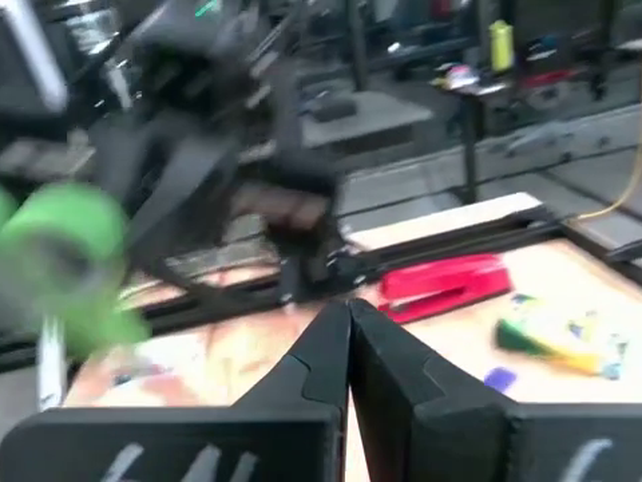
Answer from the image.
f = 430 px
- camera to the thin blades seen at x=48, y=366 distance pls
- 549 millimetres
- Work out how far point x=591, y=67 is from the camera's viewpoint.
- 1992 millimetres
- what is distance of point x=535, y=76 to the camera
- 2009 millimetres
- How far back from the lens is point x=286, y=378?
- 65 millimetres
